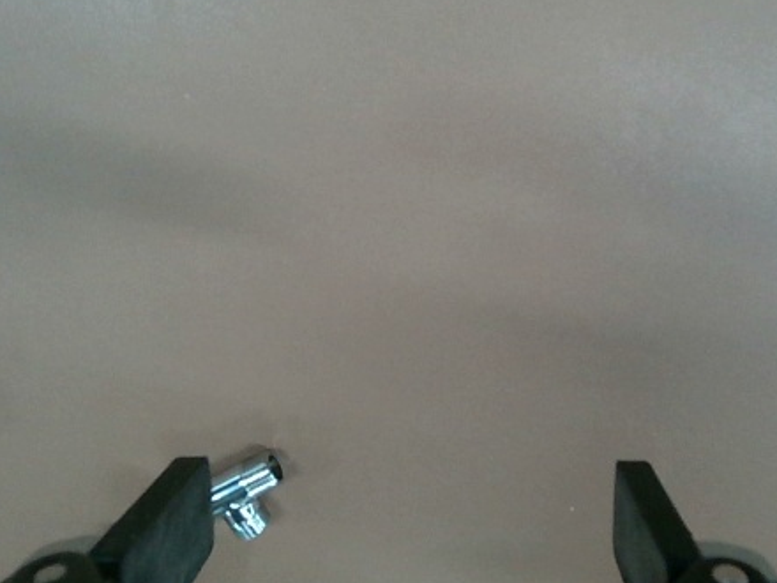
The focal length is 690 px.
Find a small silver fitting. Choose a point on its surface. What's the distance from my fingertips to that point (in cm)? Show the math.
Where the fingertips would meet: pixel (412, 498), depth ≈ 16.4 cm
Small silver fitting: pixel (235, 488), depth ≈ 35.7 cm
Forward = object depth − fingertip depth = 35.7 − 16.4 = 19.3 cm
Right of the fingertips ≈ -10.5 cm
Down from the fingertips ≈ 6.8 cm
Total distance = √(forward² + right² + down²) = √(19.3² + (-10.5)² + 6.8²) = 23.0 cm
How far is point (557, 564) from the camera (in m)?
0.407
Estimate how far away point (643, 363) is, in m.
0.375
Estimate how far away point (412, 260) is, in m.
0.346
